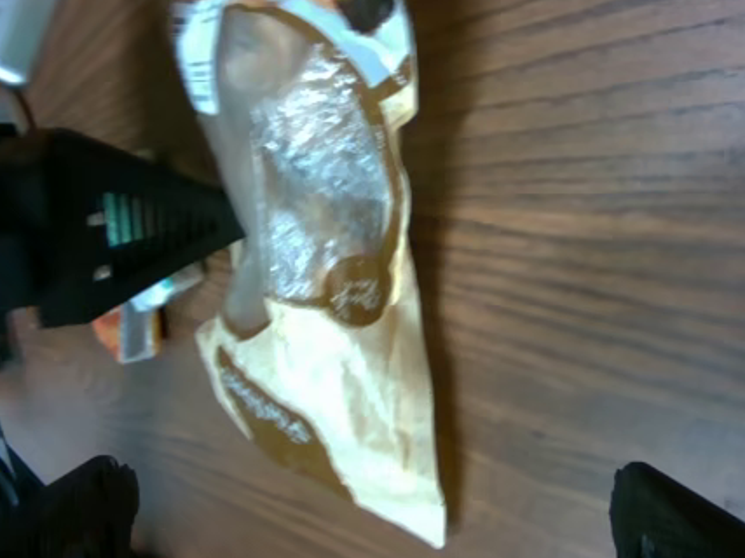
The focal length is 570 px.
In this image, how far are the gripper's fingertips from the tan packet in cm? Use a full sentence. The Euclidean distance from the gripper fingertips to the tan packet is 12.3 cm.
